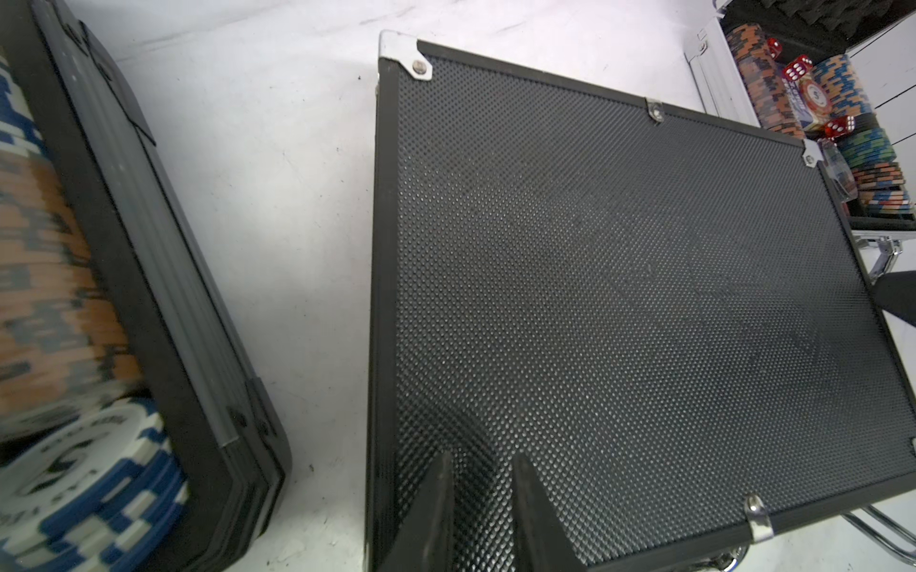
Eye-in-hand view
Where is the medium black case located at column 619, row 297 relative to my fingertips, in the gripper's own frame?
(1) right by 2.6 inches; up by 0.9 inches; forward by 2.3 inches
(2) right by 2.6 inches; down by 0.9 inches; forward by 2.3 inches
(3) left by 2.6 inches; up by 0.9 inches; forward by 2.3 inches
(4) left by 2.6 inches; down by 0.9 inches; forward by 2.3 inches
1
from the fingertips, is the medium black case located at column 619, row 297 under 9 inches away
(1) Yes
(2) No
1
